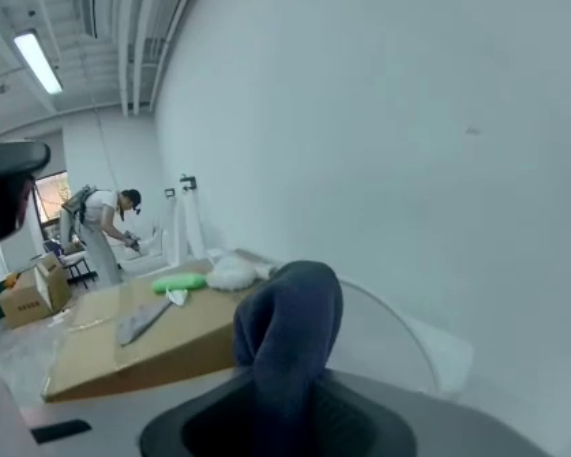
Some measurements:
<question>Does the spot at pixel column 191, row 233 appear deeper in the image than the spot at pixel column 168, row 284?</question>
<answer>yes</answer>
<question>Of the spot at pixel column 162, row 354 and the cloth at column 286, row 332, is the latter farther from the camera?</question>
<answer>no</answer>
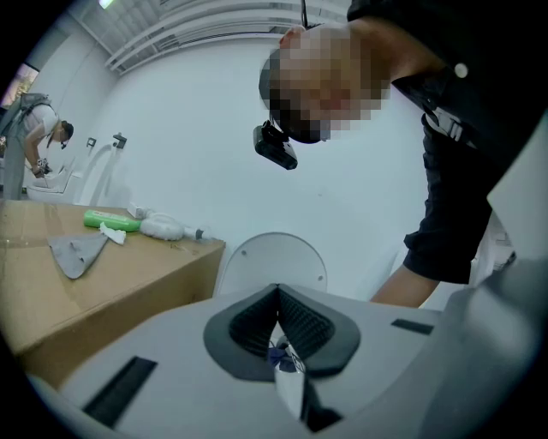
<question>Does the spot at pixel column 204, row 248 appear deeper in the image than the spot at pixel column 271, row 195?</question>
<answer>no</answer>
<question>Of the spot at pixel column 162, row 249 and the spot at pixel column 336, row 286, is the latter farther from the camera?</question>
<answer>yes</answer>
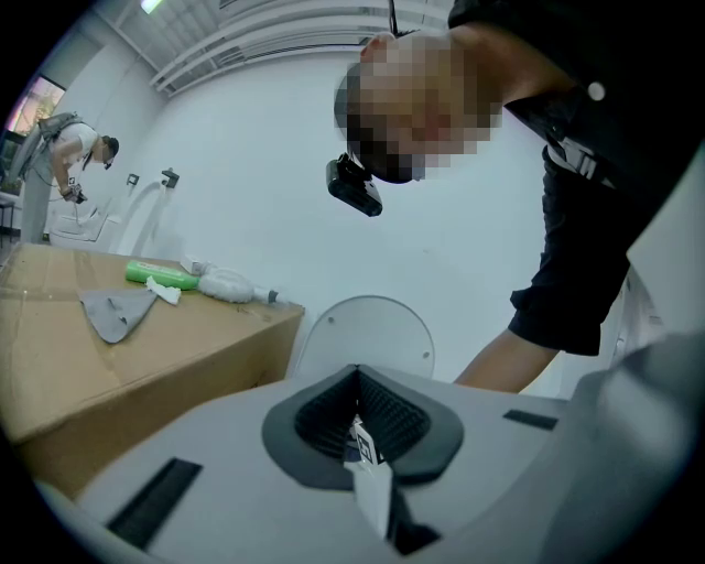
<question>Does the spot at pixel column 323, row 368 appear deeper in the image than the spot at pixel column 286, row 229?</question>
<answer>no</answer>
